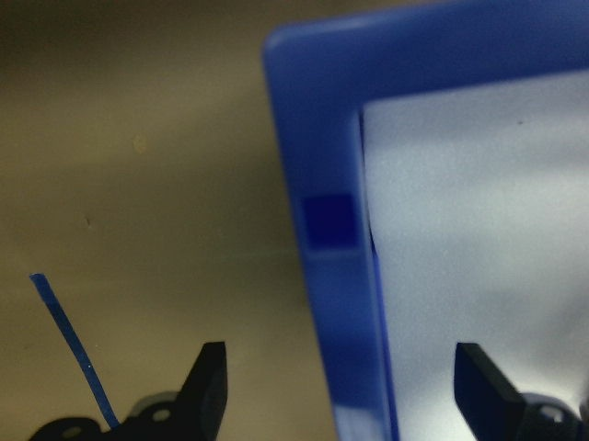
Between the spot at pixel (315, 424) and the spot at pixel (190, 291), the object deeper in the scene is the spot at pixel (315, 424).
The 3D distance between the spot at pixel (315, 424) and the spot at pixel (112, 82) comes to 248 millimeters.
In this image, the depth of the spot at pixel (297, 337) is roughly 258 millimeters.
